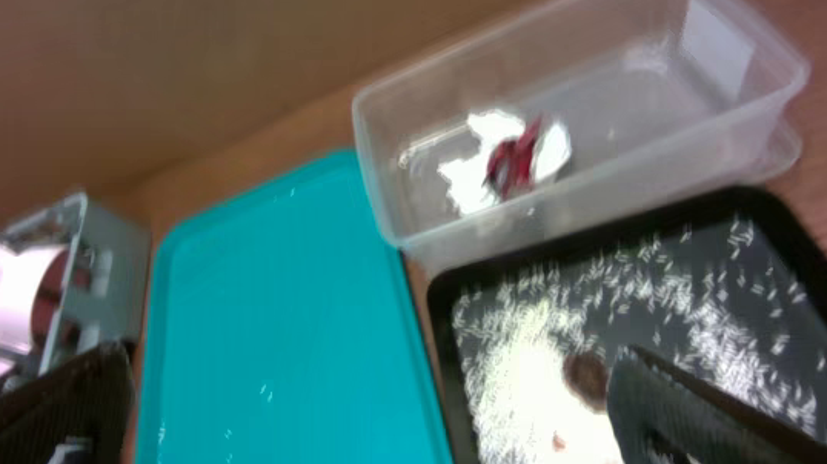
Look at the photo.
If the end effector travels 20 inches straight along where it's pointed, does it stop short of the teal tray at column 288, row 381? Nope
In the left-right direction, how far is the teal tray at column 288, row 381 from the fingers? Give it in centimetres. 7.7 centimetres left
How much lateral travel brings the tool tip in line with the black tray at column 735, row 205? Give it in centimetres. 28.0 centimetres right
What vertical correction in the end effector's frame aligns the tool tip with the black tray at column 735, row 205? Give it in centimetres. 9.9 centimetres down
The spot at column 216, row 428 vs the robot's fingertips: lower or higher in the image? Lower
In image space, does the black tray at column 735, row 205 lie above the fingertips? Yep
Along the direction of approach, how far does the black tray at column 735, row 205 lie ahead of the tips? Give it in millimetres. 269 millimetres
